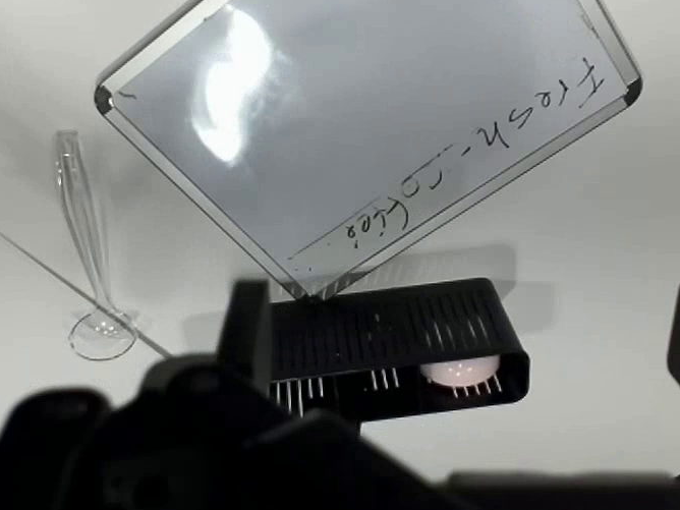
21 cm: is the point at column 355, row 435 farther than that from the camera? no
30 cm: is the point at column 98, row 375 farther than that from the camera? yes
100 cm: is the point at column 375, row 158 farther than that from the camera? no
